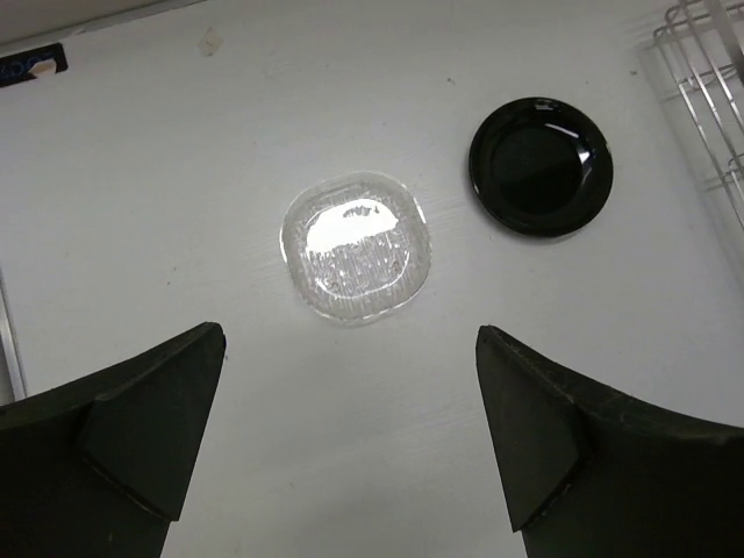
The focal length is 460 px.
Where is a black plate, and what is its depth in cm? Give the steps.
Position in the image: (541, 159)
Endpoints: (490, 116), (592, 218)
Size in pixels = sqrt((592 - 490)^2 + (218 - 116)^2) = 144 px
Actual size ≈ 14.8 cm
Depth = focal length * actual size / size in pixels = 460 * 14.8 / 144 = 47.3 cm
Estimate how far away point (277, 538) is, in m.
0.43
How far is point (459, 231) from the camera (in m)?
0.47
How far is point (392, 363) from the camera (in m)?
0.45
